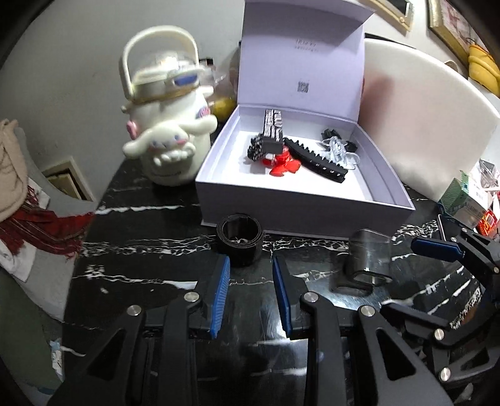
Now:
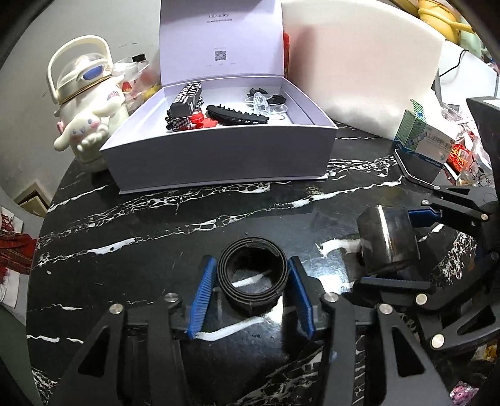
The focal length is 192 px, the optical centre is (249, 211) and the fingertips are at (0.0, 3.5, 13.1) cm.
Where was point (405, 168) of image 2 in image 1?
[443, 233]
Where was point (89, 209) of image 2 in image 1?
[158, 229]
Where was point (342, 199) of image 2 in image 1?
[398, 264]
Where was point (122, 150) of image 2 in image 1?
[221, 188]
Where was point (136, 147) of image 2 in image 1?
[236, 190]
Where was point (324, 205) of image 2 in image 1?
[387, 269]
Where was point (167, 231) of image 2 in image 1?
[263, 278]
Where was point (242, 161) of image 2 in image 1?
[331, 221]
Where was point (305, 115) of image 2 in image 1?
[381, 178]
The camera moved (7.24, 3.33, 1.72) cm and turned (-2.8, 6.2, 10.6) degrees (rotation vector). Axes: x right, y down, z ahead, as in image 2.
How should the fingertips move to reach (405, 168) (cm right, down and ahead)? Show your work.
Match in image 1: (443, 233)
Lens distortion: too large to triangulate
Depth by eye ≈ 19.5 cm
Right of the camera ≈ 21.6 cm
Down from the camera ≈ -6.0 cm
Offset = (right, down, depth) - fingertips = (21.6, -6.0, 19.5) - (0.0, 3.5, 13.1) = (21.6, -9.5, 6.4) cm
Between the fingers? no
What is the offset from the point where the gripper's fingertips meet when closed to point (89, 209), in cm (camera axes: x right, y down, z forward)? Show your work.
Match in image 1: (158, 229)
Lens distortion: too large to triangulate
Depth by eye ≈ 16.6 cm
Right of the camera ≈ -18.6 cm
Down from the camera ≈ -0.3 cm
Offset = (right, down, depth) - fingertips = (-18.6, -0.3, 16.6) - (0.0, 3.5, 13.1) = (-18.6, -3.8, 3.5) cm
Between the fingers? no
